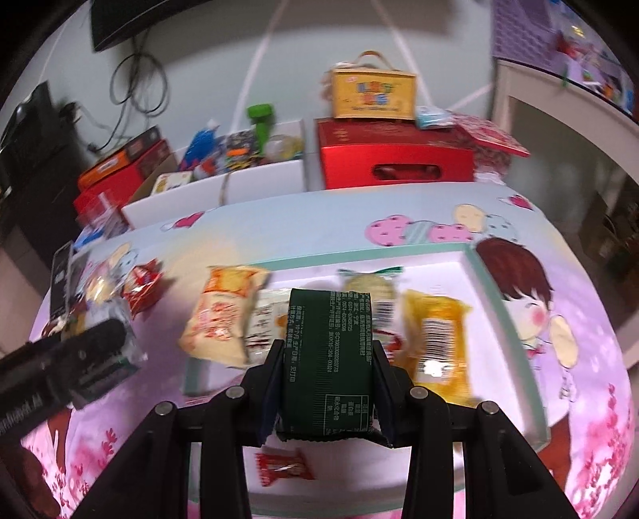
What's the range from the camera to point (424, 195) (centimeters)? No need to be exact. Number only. 36
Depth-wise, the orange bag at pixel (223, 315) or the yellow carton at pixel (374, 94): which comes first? orange bag
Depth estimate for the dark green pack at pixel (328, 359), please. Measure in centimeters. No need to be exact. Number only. 11
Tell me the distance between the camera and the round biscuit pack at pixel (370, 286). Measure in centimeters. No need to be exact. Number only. 23
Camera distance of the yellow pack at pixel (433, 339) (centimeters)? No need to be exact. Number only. 16
